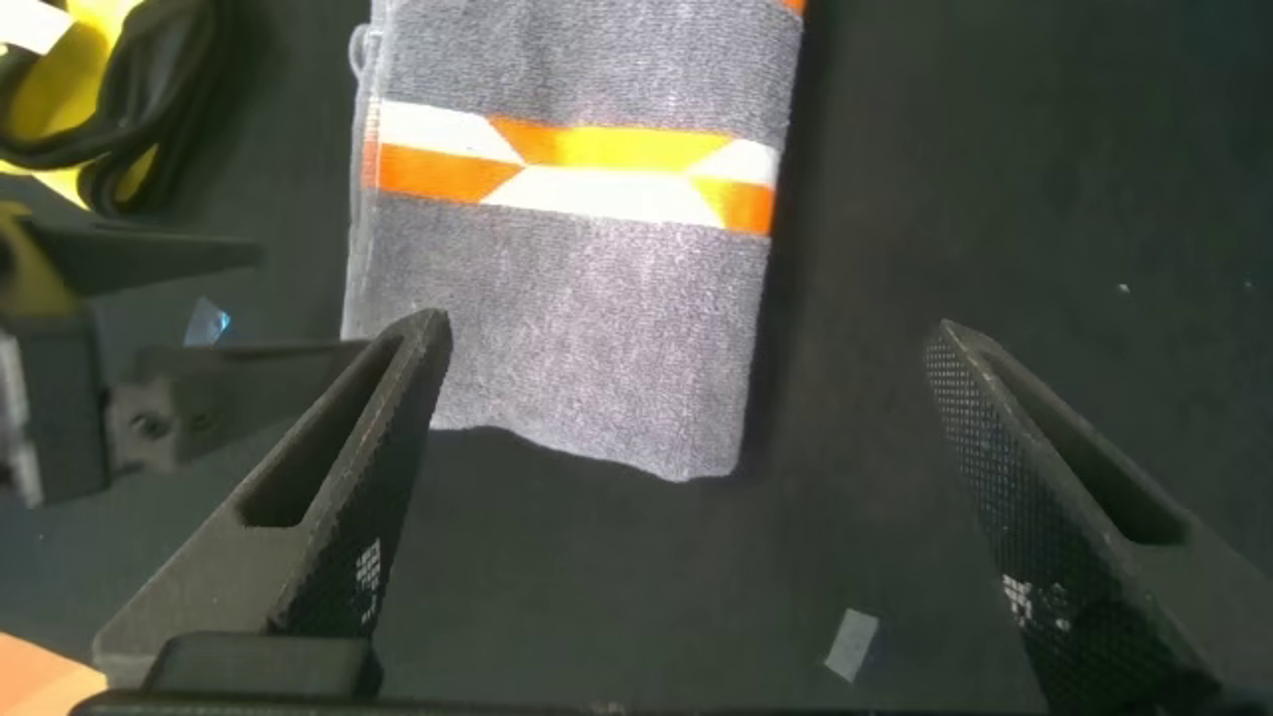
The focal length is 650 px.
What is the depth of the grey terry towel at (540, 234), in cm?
23.9
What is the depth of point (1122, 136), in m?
0.23
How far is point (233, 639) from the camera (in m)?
0.07
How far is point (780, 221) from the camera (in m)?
0.26
